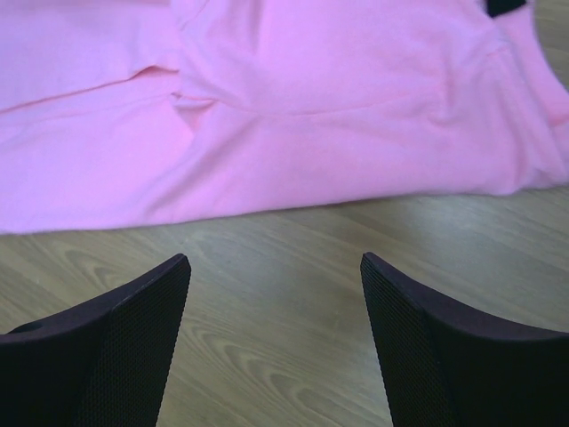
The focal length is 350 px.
Looking down the gripper's axis, the fingertips are behind the pink cloth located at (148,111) by 162 millimetres.
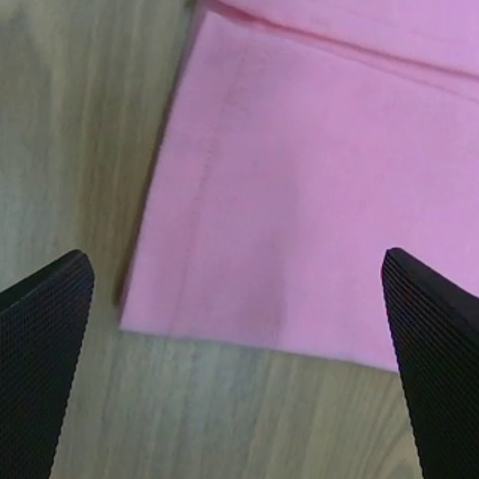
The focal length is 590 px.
Looking down the gripper's axis, the fingertips are behind the pink cloth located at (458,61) by 91 millimetres.
